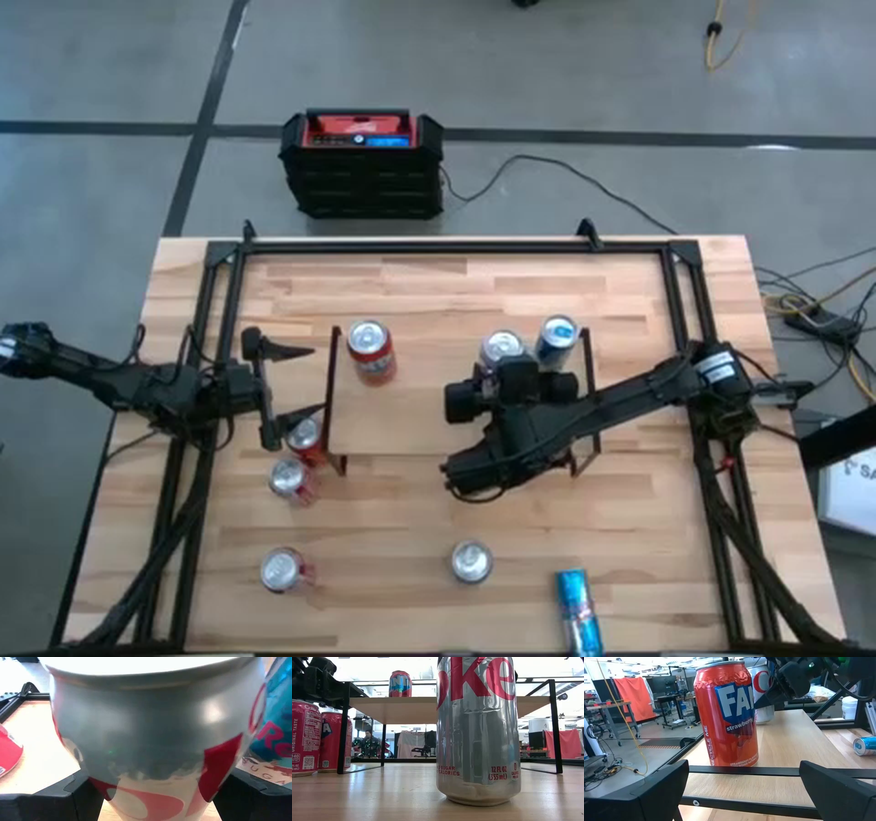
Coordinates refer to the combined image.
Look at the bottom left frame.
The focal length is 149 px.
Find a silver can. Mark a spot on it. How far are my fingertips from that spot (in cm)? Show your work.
Where the fingertips would meet: at (160, 764), depth ≈ 10.9 cm
Silver can: at (150, 735), depth ≈ 5.0 cm
Forward = object depth − fingertip depth = 5.0 − 10.9 = -5.9 cm
Right of the fingertips ≈ -0.9 cm
Down from the fingertips ≈ -2.0 cm
Total distance = √(forward² + right² + down²) = √((-5.9)² + (-0.9)² + (-2.0)²) = 6.3 cm
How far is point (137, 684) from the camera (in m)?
0.046
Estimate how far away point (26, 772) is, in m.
0.169
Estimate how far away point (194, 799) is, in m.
0.068
